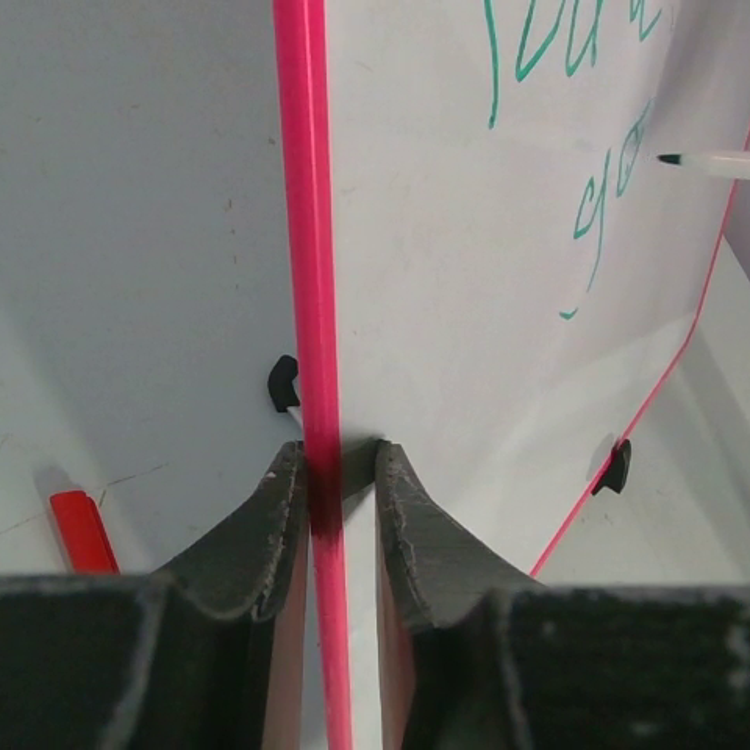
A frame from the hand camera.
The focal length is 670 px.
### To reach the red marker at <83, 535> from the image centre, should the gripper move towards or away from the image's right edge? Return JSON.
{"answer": "away from"}

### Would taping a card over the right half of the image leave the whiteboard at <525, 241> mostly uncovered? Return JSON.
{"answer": "no"}

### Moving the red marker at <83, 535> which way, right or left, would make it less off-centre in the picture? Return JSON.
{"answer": "right"}

